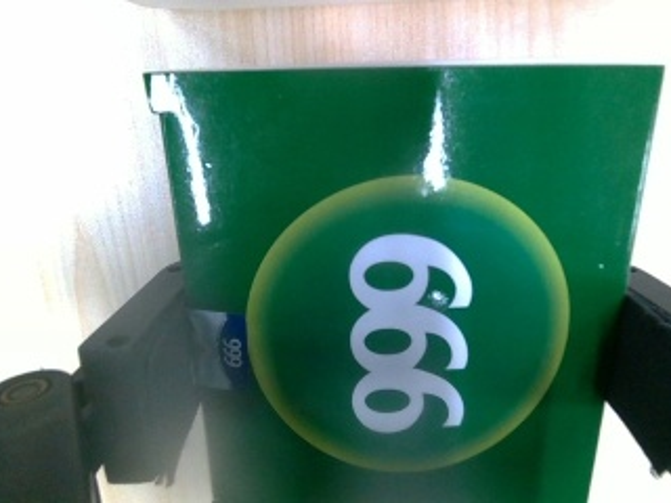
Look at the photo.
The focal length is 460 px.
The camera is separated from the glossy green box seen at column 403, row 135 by 6.8 cm.
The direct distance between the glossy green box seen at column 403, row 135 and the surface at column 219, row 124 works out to 2.8 cm.
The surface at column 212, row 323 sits 8.1 cm from the camera.
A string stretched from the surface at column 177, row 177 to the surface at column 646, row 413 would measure 8.7 cm.
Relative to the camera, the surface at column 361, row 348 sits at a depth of 7.8 cm.
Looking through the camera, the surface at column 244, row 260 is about 7.6 cm away.
